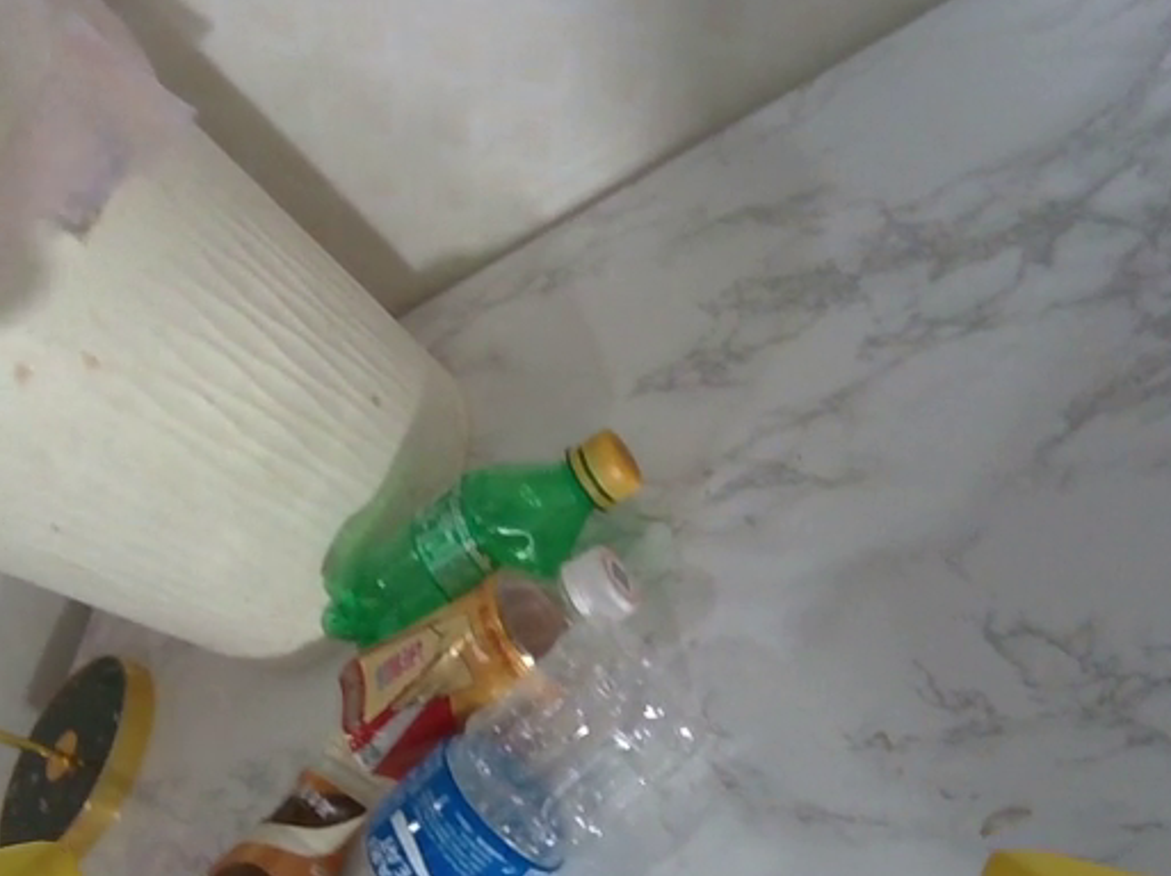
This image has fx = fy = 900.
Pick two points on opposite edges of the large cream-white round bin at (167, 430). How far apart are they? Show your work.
Actual span ≈ 21.7 cm
Edge pixels: (19, 577), (330, 257)
Span in pixels = √((330 - 19)² + (577 - 257)²) = 446 px
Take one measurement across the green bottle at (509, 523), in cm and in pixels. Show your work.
Actual span ≈ 15.5 cm
Edge pixels: (330, 592), (639, 474)
Span in pixels = √((639 - 330)² + (592 - 474)²) = 331 px
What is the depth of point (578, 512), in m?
0.387
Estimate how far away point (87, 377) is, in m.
0.355
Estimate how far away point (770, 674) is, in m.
0.323
